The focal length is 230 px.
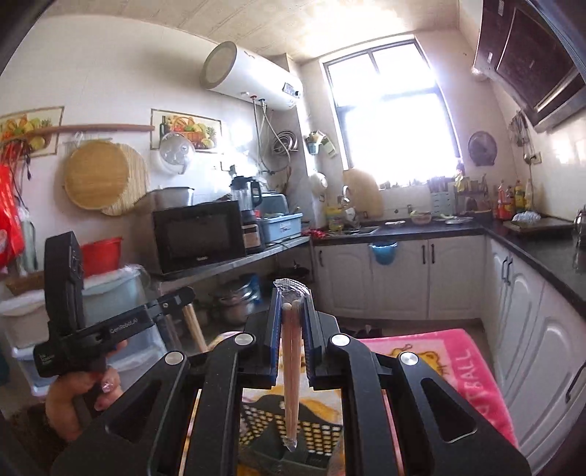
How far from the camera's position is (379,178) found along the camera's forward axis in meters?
1.946

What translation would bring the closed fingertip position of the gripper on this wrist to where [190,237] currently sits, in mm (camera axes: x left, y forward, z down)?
(411, 727, -52)

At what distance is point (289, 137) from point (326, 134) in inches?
18.56

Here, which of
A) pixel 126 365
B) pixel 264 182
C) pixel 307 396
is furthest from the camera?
pixel 264 182

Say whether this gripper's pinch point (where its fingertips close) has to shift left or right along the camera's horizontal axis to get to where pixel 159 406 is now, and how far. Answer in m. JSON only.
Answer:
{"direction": "left", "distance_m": 0.039}

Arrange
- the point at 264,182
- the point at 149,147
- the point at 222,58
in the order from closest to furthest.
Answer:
the point at 149,147, the point at 222,58, the point at 264,182

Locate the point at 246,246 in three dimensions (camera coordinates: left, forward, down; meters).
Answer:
(0.241, 1.214, 0.029)

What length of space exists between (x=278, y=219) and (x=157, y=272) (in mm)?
839

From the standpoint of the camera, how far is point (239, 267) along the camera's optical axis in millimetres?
1584

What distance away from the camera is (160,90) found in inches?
41.25

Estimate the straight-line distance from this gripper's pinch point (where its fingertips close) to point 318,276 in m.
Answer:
1.621

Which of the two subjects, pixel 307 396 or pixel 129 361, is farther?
pixel 129 361

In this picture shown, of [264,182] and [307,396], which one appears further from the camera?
[264,182]

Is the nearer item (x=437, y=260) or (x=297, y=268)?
(x=437, y=260)

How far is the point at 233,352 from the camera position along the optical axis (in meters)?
0.071

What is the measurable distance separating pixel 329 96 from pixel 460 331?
232.5cm

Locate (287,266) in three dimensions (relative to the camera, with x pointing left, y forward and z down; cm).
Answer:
(2.7, 187.6, 21.2)

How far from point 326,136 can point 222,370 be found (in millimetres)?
2246

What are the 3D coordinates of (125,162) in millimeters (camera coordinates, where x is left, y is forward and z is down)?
(875, 895, -413)

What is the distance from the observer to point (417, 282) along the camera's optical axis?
1310 mm

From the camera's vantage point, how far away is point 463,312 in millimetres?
1140

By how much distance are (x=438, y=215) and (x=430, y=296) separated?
2.360 ft

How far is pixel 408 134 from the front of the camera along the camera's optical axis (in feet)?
5.615

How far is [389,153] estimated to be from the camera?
185.2cm

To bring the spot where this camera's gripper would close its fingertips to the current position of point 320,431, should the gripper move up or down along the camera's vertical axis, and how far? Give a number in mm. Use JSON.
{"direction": "down", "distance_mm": 232}

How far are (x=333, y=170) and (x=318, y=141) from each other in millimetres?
319

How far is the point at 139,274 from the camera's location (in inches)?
28.09
